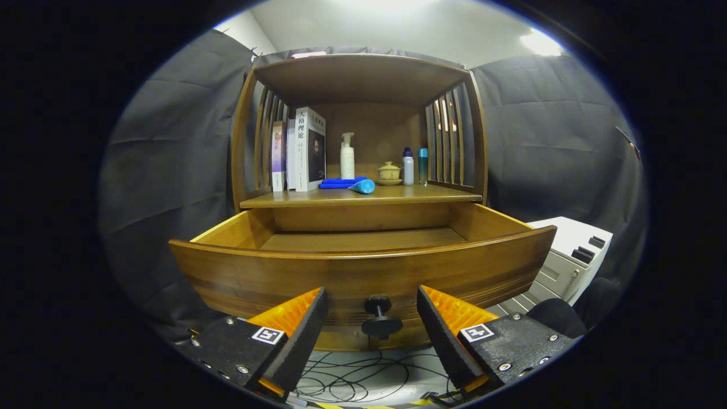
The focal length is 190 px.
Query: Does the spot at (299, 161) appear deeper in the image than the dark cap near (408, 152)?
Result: no
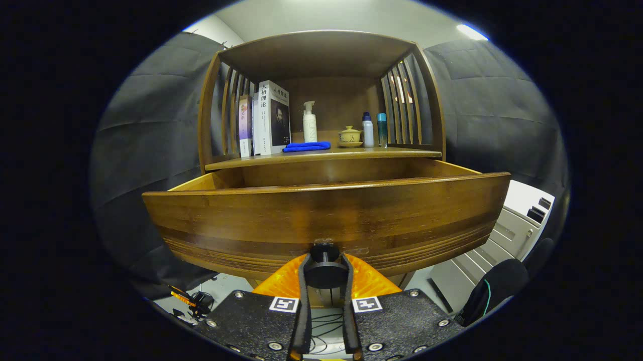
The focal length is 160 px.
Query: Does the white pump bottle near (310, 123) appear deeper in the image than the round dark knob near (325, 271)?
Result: yes
